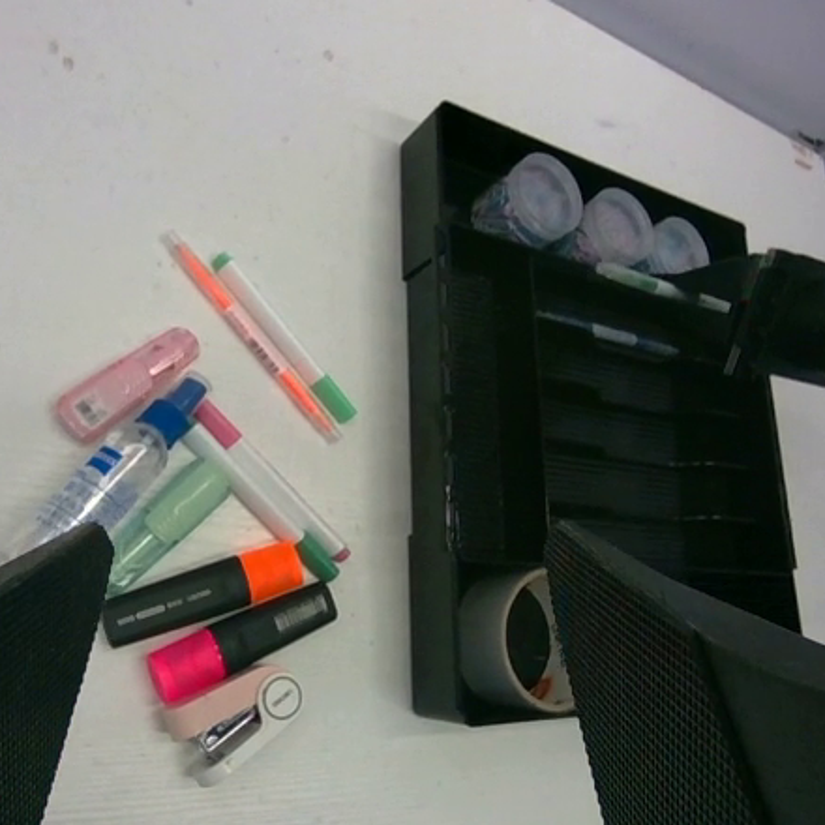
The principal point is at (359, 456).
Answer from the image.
Prompt: Could you estimate the x, y, z coordinates of the stapler relative to the camera? I'd like them in m, and the axes are x forward, y right, z up.
Response: 0.359, -0.059, -0.128

Prompt: Please state where the blue-capped bottle is relative to the camera as three numbers (x, y, z) in m, using axes x forward, y right, z up.
Response: 0.346, -0.116, -0.011

